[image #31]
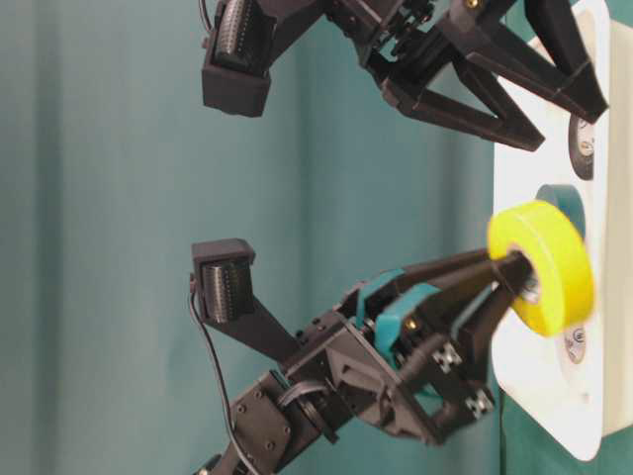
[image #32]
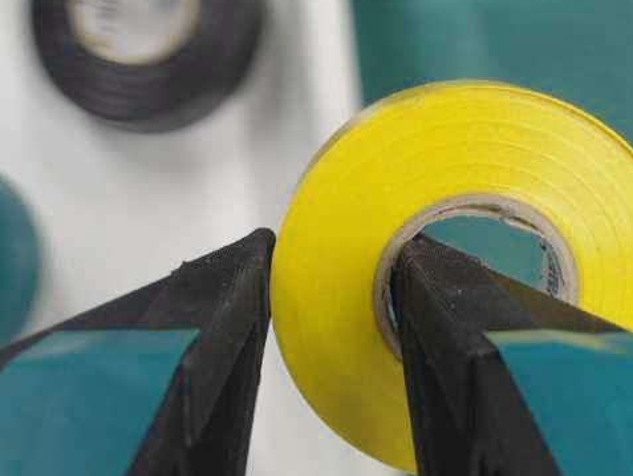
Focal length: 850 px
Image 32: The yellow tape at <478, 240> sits 24.0 cm from the camera.
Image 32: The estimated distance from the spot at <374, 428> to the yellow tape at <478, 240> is 11.4 cm.
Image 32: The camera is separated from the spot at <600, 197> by 12.8 cm.
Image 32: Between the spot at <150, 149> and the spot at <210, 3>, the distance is 4.9 cm.
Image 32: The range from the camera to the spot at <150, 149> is 25.8 cm.
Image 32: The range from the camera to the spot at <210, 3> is 23.6 cm.
